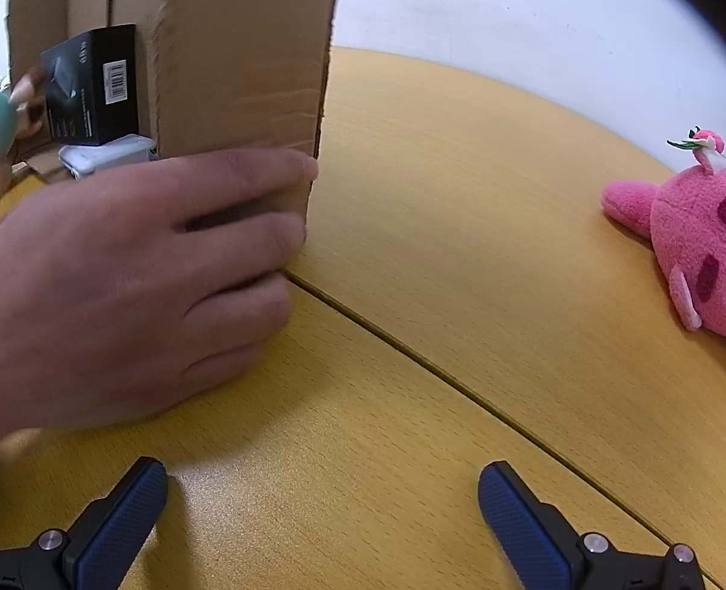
distance to the table at 439,357 minus distance to the point at 194,576: 6.8 centimetres.
camera range to the point at 331,291: 16.7 centimetres.
the point at 533,257 camera range: 20.4 centimetres.
distance camera to the point at 444,265: 18.8 centimetres.
measured distance the point at 108,270 to the table at 439,357: 12.0 centimetres.
estimated depth of the point at 629,304: 18.8 centimetres.
depth to the point at 374,361: 13.9 centimetres.
